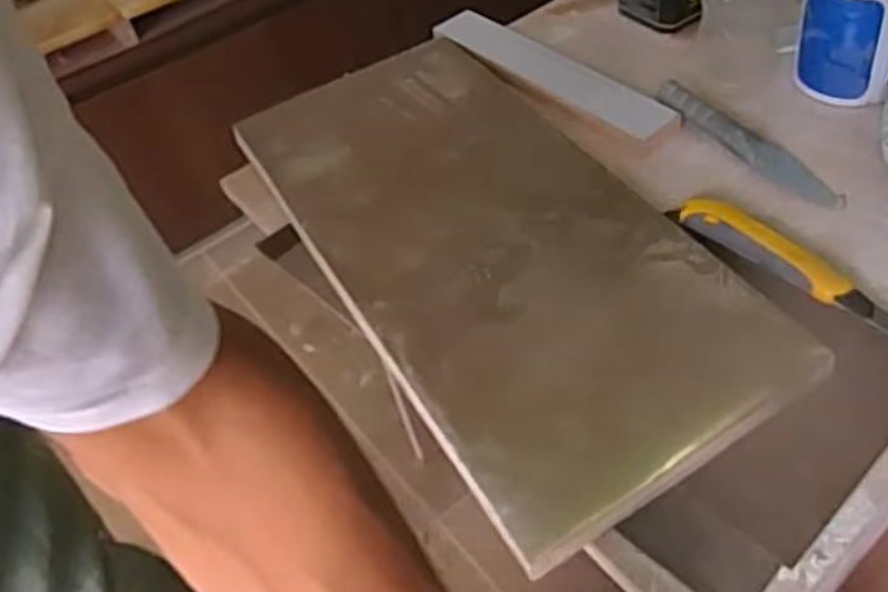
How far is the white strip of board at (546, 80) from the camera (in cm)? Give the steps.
Endpoints: (444, 21), (664, 131)
Real size ≈ 25.0 cm
Size in the image = √((664 − 444)² + (131 − 21)²) = 246 px
Focal length ≈ 830 px
Depth = focal length × real size / size in the image = 830 × 25.0 / 246 = 84.3 cm
